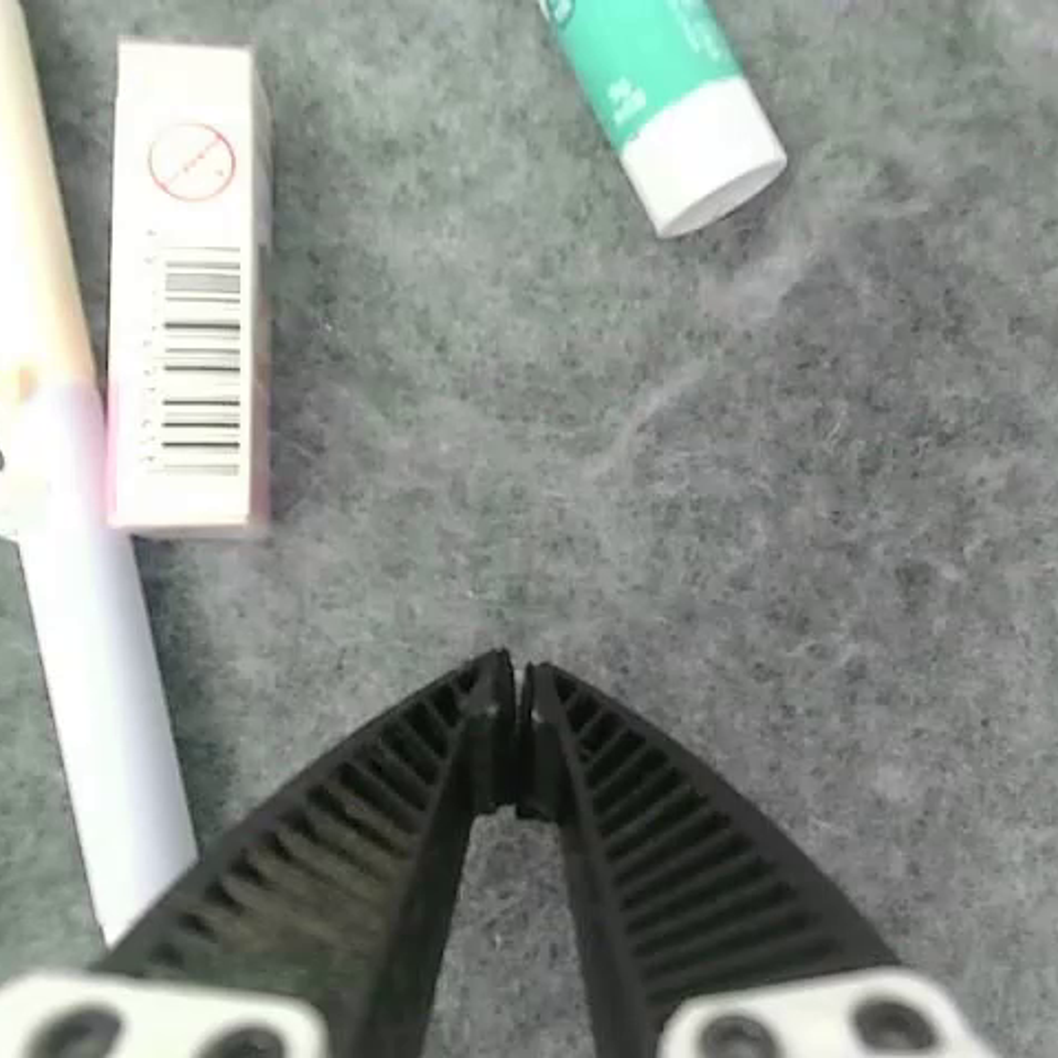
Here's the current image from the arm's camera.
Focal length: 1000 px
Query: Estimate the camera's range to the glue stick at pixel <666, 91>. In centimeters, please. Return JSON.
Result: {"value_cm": 14.6}
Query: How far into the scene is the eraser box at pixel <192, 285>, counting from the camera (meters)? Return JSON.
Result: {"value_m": 0.138}
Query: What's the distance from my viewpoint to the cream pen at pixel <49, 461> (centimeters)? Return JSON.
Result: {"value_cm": 13.3}
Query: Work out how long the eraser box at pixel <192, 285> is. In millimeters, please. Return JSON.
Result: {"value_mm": 68}
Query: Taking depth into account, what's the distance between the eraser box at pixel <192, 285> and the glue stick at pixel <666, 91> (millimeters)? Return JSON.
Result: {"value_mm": 73}
